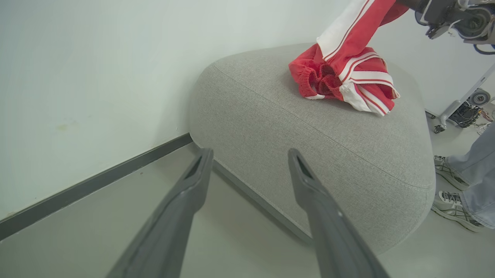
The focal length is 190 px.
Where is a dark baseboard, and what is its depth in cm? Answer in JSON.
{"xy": [96, 185], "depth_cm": 45.8}
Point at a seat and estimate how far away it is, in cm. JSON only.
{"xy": [309, 139], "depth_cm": 34.7}
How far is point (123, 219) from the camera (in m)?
0.44
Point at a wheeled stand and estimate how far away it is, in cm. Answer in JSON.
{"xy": [447, 114], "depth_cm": 139.3}
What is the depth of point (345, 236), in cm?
7.0
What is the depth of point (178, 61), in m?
0.45
